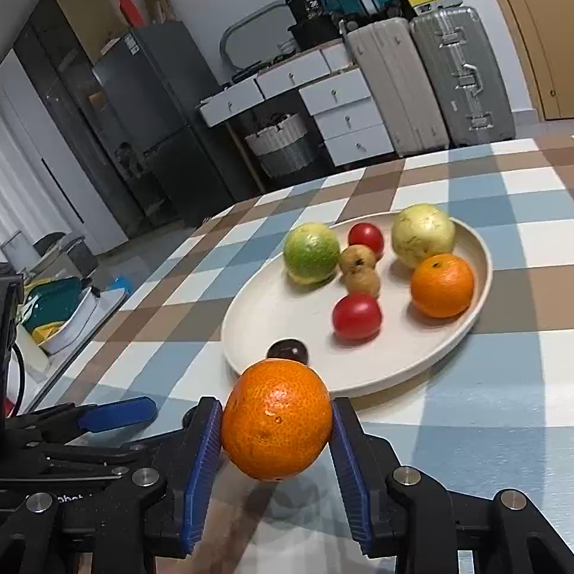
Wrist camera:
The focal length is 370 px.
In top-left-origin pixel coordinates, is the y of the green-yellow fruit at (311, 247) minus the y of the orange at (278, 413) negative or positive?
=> Negative.
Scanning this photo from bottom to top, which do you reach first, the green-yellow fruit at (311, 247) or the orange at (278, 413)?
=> The orange.
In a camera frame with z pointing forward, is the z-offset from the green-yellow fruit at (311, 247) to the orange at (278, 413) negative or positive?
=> Negative.
